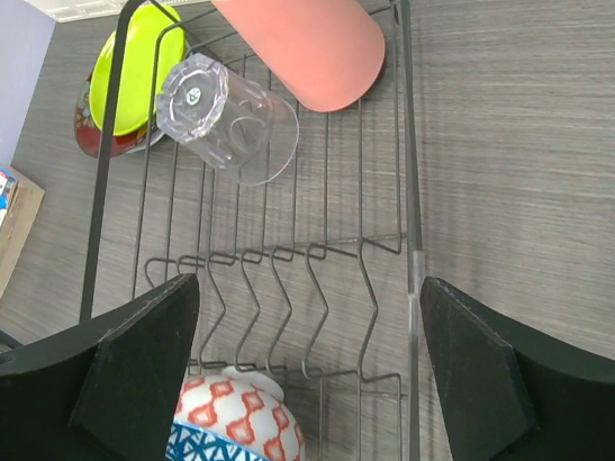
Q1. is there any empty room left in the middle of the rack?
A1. yes, the middle of the rack has nothing sitting in it.

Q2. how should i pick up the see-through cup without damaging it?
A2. grip it gently around its sides and lift it clear of the wires, since it could crack if squeezed or knocked.

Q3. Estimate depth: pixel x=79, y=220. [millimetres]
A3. 546

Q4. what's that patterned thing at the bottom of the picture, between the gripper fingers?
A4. it looks like a bowl or similar dish with an orange-red and white scale pattern and some blue on it.

